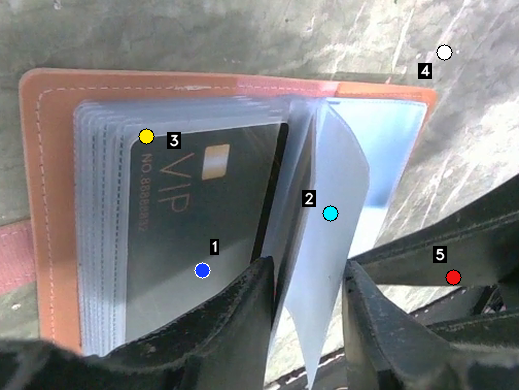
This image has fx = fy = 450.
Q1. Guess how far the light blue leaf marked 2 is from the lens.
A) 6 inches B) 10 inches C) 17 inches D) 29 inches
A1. A)

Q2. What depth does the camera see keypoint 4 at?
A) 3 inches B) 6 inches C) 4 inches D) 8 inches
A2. D)

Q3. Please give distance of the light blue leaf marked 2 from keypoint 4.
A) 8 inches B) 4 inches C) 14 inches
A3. B)

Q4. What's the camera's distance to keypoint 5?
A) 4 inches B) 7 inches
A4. B)

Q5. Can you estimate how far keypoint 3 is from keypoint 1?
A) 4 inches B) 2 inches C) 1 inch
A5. B)

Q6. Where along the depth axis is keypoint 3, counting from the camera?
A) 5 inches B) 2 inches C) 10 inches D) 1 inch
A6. A)

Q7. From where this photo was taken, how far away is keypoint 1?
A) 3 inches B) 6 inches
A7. B)

